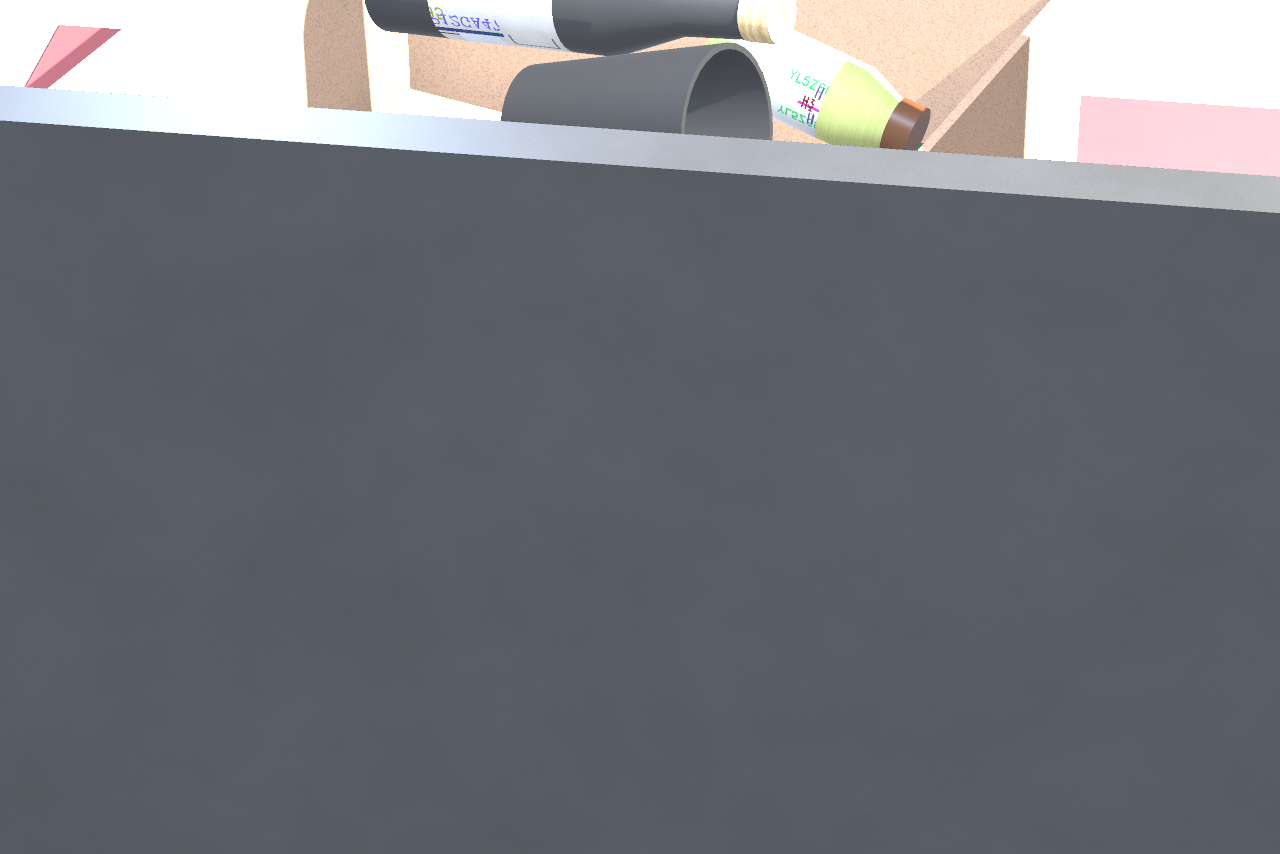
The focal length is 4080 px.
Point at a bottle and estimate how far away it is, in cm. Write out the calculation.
Pixel: (835, 95)
Edges: (797, 128), (833, 49)
Size in the image = √((833 - 797)² + (128 - 49)²) = 87 px
Physical size ≈ 4.4 cm
Distance from the camera = focal length × physical size / size in the image = 4080 × 4.4 / 87 = 206.3 cm
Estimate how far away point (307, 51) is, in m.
2.16
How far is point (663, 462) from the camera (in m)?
1.24
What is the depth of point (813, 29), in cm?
212.4
